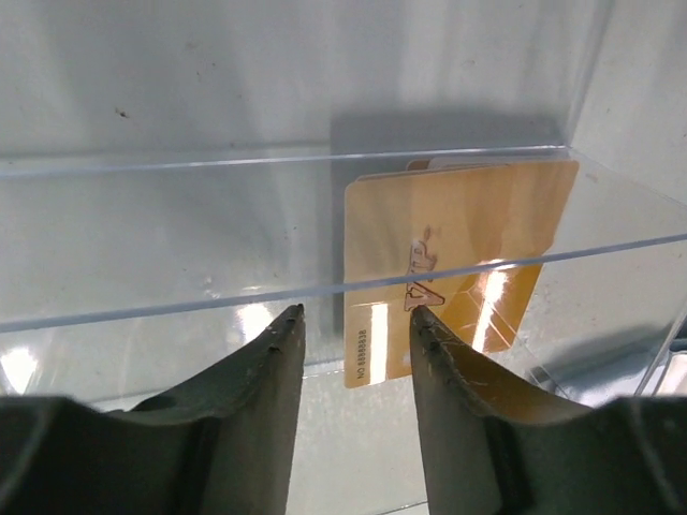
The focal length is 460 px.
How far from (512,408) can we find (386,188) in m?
0.09

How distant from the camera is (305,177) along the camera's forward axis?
0.457 ft

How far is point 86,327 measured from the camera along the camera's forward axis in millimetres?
147

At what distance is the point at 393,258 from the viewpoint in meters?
0.15

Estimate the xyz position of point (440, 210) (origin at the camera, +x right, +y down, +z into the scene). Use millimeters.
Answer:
(31, -15, 146)

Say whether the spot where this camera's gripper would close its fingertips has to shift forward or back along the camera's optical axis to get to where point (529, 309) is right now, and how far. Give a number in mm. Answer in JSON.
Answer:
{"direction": "forward", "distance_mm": 55}

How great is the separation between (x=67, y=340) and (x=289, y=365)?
85 millimetres

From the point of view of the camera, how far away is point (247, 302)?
15.7 cm

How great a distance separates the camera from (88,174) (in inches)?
4.81

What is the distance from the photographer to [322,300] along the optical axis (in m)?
0.17

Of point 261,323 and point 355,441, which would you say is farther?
point 355,441

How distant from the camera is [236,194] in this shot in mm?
136

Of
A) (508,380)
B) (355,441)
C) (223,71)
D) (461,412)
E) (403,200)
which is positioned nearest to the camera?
(461,412)

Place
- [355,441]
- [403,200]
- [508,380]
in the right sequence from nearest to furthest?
[508,380] < [403,200] < [355,441]

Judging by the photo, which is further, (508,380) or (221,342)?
(221,342)

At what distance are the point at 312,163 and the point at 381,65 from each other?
0.110 feet

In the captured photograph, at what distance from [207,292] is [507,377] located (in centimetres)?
10.0

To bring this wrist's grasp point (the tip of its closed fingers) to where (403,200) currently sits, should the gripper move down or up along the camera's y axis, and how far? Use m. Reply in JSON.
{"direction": "up", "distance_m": 0.037}

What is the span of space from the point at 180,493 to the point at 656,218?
0.21 meters

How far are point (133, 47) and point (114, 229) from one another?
4.9 cm

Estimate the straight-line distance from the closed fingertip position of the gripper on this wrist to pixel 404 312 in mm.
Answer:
21

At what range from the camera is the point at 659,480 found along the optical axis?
0.03m

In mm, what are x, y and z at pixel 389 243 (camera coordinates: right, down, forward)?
(15, -5, 146)

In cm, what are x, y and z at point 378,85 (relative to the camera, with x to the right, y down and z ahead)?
(1.0, -4.9, 13.0)

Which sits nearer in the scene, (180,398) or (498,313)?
(180,398)

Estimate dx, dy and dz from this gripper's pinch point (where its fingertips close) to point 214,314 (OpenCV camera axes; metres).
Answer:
(-0.048, 0.000, 0.008)

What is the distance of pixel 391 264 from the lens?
0.483 ft
